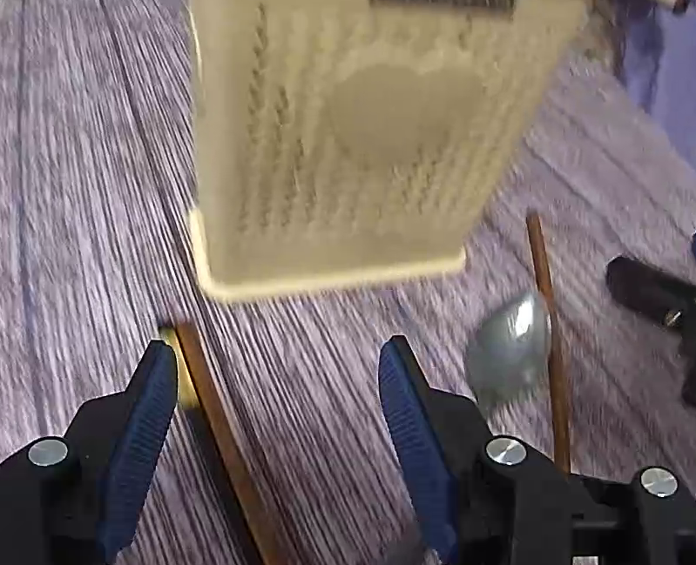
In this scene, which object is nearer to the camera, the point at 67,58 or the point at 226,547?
the point at 226,547

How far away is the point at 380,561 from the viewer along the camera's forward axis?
17.2 cm

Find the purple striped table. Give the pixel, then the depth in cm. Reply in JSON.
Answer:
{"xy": [34, 187], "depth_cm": 24.7}

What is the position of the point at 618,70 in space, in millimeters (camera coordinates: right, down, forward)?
(444, -317, 727)

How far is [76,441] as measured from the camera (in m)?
0.08

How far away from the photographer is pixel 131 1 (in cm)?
40.9

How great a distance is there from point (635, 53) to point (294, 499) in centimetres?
81.0

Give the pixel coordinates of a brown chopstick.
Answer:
(552, 334)

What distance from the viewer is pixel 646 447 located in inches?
8.63

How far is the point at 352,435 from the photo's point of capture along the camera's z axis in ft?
0.66

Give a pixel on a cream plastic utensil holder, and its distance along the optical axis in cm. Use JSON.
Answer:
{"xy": [364, 117], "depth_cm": 17.1}

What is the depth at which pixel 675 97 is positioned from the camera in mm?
706

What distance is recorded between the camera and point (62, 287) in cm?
21.4

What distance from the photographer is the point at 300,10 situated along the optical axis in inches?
5.23

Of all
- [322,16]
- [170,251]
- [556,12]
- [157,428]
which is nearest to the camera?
[157,428]

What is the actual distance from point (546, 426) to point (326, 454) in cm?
9.8

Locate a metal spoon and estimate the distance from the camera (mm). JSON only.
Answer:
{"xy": [503, 353], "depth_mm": 217}

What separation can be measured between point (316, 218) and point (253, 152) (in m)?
0.05

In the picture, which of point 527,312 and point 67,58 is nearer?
point 527,312

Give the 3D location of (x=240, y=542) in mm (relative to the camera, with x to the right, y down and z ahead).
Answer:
(-34, 91, 167)
